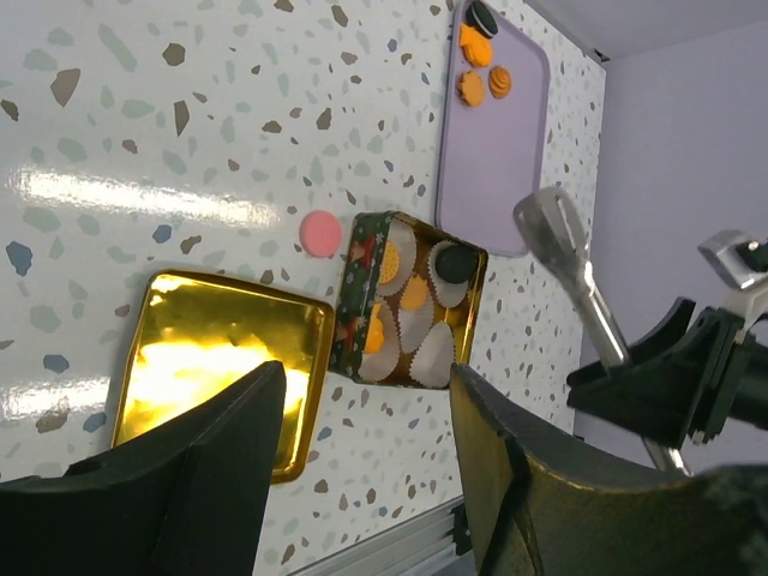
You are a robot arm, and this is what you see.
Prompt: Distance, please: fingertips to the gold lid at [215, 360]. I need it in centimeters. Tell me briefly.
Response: Roughly 28.1 centimeters.

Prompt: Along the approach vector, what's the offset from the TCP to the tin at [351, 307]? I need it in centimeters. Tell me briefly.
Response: The tin at [351, 307]: 21.3 centimeters.

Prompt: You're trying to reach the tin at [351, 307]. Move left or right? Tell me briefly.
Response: left

